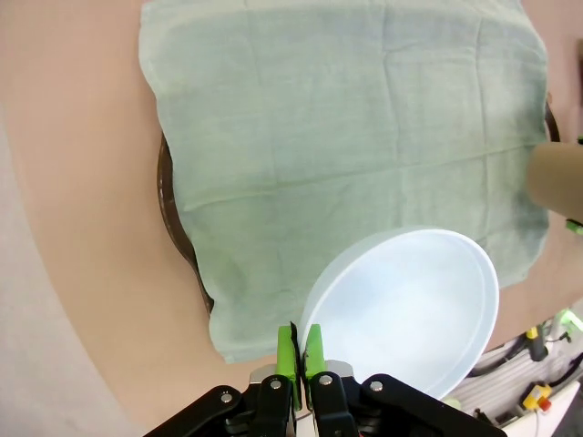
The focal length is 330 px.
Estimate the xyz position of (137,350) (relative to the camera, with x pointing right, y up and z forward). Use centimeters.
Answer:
(-16.2, -13.4, 31.5)

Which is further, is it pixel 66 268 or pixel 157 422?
pixel 157 422

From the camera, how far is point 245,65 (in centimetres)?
23.7

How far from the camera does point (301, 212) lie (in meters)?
0.293

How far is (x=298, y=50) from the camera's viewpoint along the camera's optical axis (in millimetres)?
238

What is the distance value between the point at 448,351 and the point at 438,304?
35 mm

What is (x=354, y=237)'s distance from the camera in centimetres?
31.6

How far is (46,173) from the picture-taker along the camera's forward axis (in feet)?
0.770

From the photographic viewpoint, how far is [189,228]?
0.920ft

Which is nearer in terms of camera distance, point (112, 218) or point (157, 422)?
point (112, 218)

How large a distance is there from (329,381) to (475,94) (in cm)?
32.0

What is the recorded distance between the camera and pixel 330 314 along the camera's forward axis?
0.156 meters

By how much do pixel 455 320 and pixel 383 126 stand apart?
18.5cm

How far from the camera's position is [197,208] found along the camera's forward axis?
27.5 cm

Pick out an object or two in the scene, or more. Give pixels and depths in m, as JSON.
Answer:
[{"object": "mat", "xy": [346, 127], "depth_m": 0.274}, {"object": "bowl", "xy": [410, 310], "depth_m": 0.163}]

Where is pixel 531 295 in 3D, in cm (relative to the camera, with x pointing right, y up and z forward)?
(41.9, -12.0, 45.1)

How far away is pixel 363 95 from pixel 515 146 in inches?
8.12

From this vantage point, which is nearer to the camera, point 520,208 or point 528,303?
point 520,208
